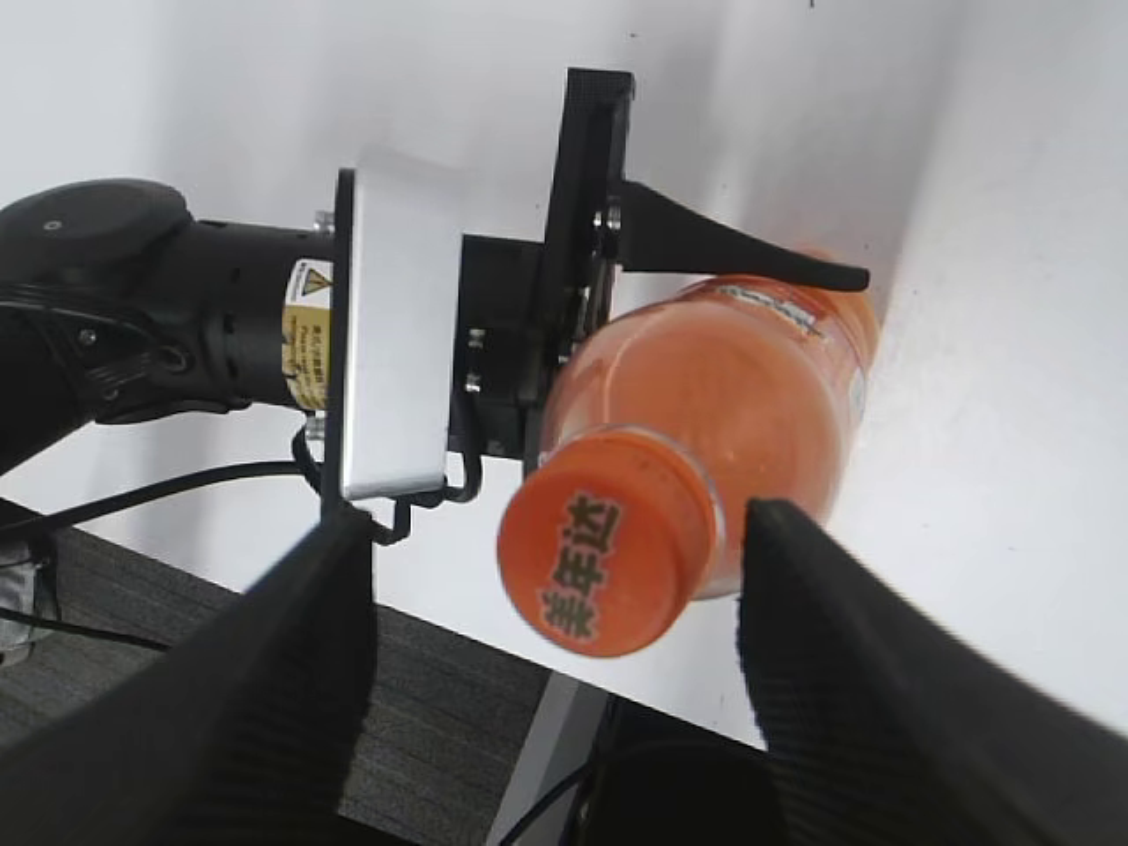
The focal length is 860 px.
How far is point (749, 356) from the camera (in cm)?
17.2
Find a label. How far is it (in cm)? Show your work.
Location: (307, 307)
Edges: (304, 407), (308, 259)
Size in pixels = √((308 − 304)² + (407 − 259)²) = 148 px
True size ≈ 4.6 cm
Depth = focal length × true size ÷ size in pixels = 860 × 4.6 ÷ 148 = 26.7 cm
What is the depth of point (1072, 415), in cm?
30.1
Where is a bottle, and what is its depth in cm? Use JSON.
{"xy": [718, 397], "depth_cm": 16.3}
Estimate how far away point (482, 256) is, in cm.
24.3
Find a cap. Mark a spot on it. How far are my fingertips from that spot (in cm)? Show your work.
Where the fingertips would meet: at (560, 573), depth ≈ 12.1 cm
Cap: at (608, 538), depth ≈ 12.8 cm
Ahead = object depth − fingertip depth = 12.8 − 12.1 = 0.7 cm
Right of the fingertips ≈ 0.7 cm
Down from the fingertips ≈ -0.4 cm
Total distance = √(ahead² + right² + down²) = √(0.7² + 0.7² + (-0.4)²) = 1.1 cm
